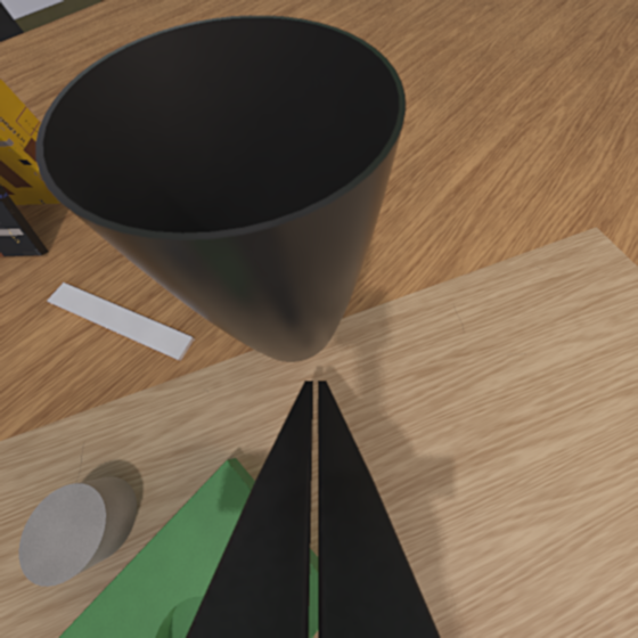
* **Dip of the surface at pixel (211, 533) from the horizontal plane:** 0°
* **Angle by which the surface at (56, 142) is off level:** 89°
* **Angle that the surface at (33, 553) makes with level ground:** 0°
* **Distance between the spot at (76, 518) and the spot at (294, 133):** 20 centimetres
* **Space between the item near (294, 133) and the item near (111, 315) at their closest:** 4 centimetres
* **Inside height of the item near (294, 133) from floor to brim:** 13 centimetres
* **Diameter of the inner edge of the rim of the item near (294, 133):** 8 centimetres
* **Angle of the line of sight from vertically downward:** 24°
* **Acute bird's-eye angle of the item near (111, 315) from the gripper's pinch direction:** 22°
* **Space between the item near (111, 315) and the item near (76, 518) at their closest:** 7 centimetres
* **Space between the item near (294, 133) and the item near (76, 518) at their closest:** 10 centimetres
